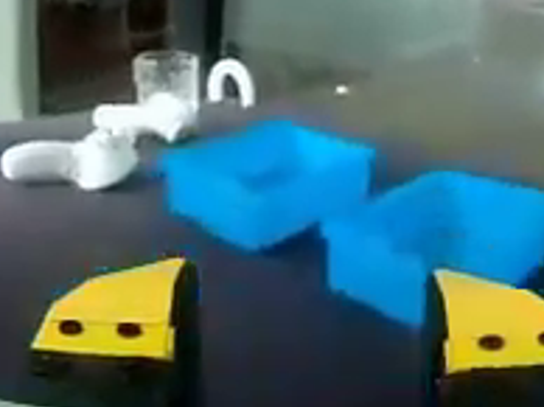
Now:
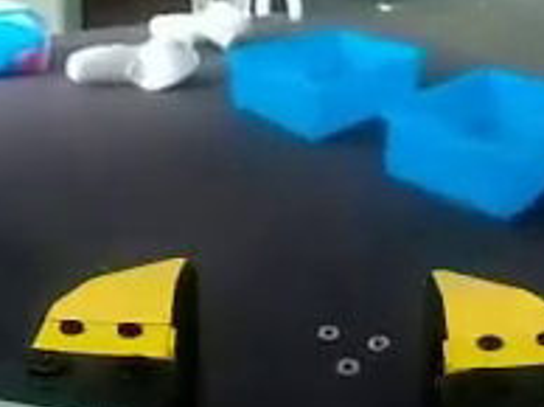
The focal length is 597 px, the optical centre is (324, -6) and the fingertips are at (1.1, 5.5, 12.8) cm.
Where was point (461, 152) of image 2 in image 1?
[410, 274]
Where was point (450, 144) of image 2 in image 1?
[398, 265]
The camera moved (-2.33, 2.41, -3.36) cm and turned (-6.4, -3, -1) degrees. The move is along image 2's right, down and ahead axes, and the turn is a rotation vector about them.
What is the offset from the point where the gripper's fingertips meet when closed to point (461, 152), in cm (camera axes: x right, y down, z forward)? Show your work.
Same point in image 1: (410, 274)
Lens distortion: too large to triangulate
Depth by eye ≈ 37.7 cm
Right of the camera ≈ 9.0 cm
Down from the camera ≈ 10.5 cm
From the fingertips = (right, down, depth) − fingertips = (9.0, 10.5, 37.7) − (1.1, 5.5, 12.8) = (7.9, 5.0, 24.9) cm
Between the fingers? no
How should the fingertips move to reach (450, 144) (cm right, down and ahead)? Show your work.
Same point in image 1: (398, 265)
Lens distortion: too large to triangulate
Depth by eye ≈ 38.3 cm
Right of the camera ≈ 8.4 cm
Down from the camera ≈ 10.0 cm
From the fingertips = (right, down, depth) − fingertips = (8.4, 10.0, 38.3) − (1.1, 5.5, 12.8) = (7.3, 4.5, 25.5) cm
Between the fingers? no
